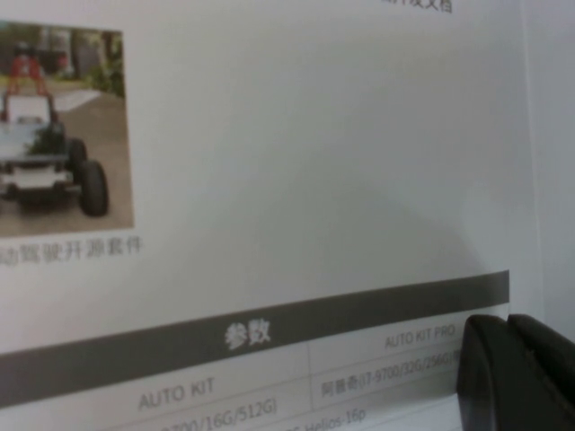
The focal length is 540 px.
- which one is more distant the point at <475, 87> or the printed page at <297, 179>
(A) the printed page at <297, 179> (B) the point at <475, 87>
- B
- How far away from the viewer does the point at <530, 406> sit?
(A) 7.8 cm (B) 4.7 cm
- A
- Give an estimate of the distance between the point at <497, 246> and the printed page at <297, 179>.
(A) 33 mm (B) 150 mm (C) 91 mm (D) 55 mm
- D
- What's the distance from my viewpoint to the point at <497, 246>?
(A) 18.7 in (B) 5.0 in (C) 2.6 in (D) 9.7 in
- B
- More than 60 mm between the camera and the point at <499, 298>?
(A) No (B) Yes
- B
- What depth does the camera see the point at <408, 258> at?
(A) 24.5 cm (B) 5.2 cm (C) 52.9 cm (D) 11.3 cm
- D
